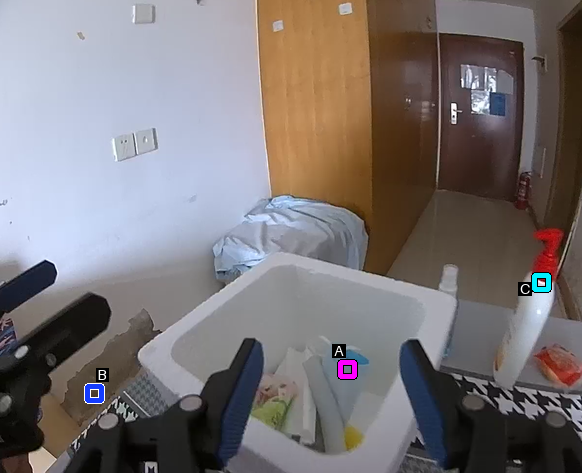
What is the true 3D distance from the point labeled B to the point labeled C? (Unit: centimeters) Around 133.2 centimetres.
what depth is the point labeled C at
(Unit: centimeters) Roughly 21.7 centimetres from the viewpoint.
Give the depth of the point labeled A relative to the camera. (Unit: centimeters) About 20.7 centimetres.
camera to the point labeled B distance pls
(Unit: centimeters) I'd say 85.9 centimetres.
